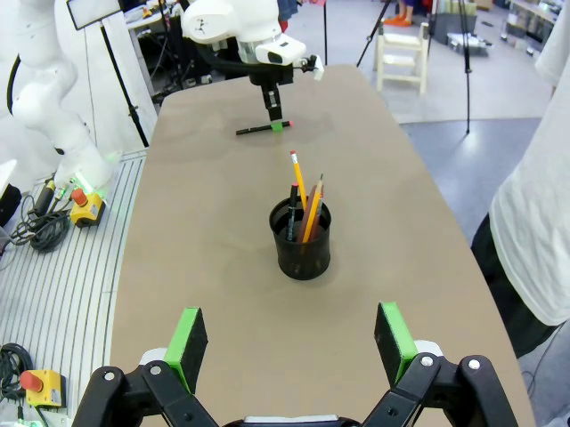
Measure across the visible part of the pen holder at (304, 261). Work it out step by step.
Real size ≈ 12.1 cm
Edges: (300, 197), (300, 279)
Size in pixels = 279 - 197 = 82 px
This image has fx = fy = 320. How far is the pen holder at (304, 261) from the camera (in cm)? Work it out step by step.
Depth = focal length * real size / size in pixels = 320 * 12.1 / 82 = 47.2 cm
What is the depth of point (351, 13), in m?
4.089
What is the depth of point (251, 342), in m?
0.427
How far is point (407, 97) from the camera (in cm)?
247.9
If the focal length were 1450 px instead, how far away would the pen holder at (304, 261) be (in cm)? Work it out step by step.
Depth = focal length * real size / size in pixels = 1450 * 12.1 / 82 = 214.0 cm
